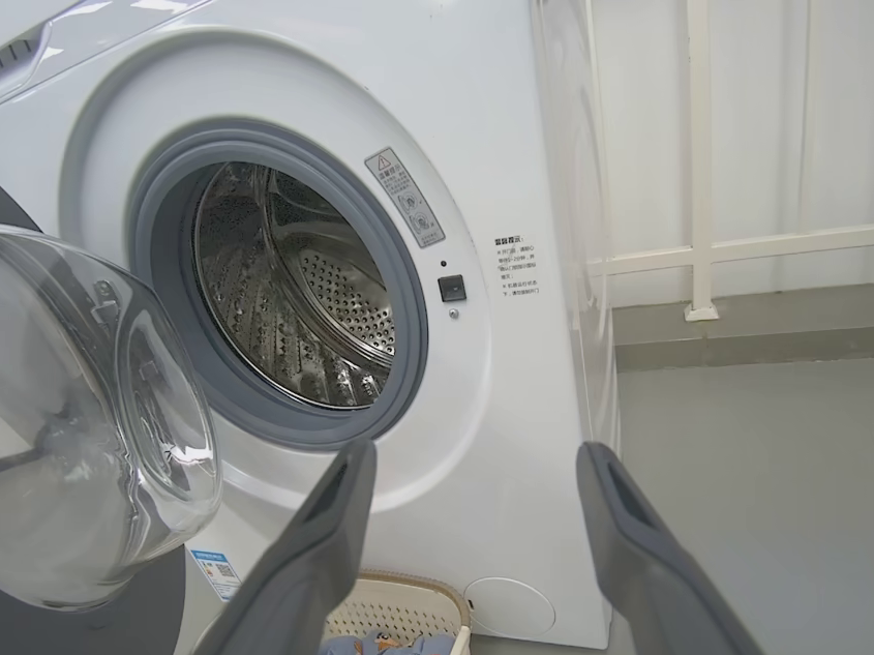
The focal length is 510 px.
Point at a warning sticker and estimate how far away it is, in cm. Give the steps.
Location: (390, 172)
Edge pixels: (377, 153), (435, 242)
Size in the image = √((435 − 377)² + (242 − 153)²) = 106 px
Actual size ≈ 7.9 cm
Depth = focal length × actual size ÷ size in the image = 510 × 7.9 ÷ 106 = 38.0 cm
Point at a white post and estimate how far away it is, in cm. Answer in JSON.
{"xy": [697, 311], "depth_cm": 111.7}
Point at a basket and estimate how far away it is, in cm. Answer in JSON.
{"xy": [403, 606], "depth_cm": 58.2}
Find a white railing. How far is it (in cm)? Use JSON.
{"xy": [706, 251], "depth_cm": 105.8}
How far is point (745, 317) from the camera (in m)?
1.125
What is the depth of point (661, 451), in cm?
89.8
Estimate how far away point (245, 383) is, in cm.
59.4
